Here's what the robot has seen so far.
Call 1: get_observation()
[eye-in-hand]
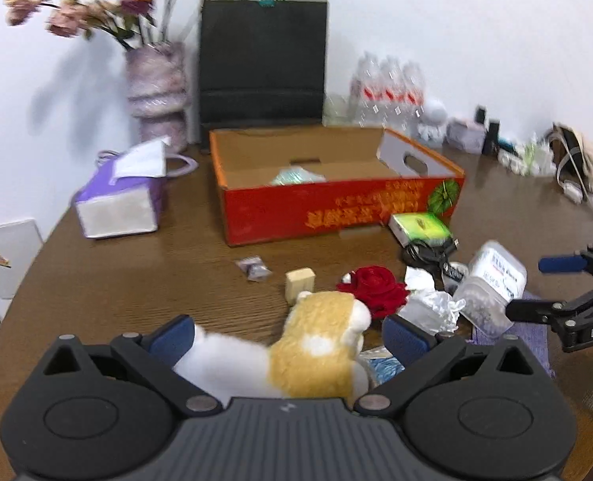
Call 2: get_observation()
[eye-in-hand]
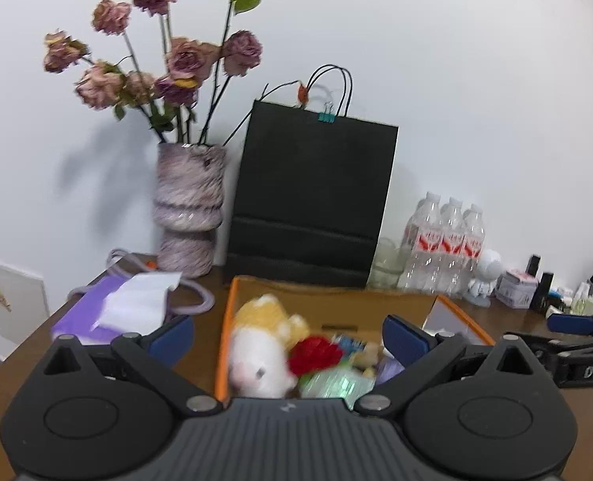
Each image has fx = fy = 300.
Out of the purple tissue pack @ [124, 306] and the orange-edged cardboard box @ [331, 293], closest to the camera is the purple tissue pack.
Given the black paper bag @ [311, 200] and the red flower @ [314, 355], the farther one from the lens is the black paper bag.
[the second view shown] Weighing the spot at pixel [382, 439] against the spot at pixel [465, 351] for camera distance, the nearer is the spot at pixel [382, 439].
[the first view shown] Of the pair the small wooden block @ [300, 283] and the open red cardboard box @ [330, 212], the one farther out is the open red cardboard box.
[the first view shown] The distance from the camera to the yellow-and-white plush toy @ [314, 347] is one hundred fifty-nine millimetres.
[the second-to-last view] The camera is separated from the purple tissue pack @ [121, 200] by two hundred ninety-nine millimetres.
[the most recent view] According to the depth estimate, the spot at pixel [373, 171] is four hundred seventy-four millimetres from the camera.
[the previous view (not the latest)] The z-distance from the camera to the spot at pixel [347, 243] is three hundred thirty-six millimetres.
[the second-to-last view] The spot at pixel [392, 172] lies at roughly five hundred twenty-five millimetres from the camera.
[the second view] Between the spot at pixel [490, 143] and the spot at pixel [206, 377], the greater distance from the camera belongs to the spot at pixel [490, 143].
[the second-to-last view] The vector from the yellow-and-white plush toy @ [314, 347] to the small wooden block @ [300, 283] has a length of eighty-eight millimetres.
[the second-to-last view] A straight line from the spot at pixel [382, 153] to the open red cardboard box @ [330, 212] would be two hundred ninety-five millimetres long.
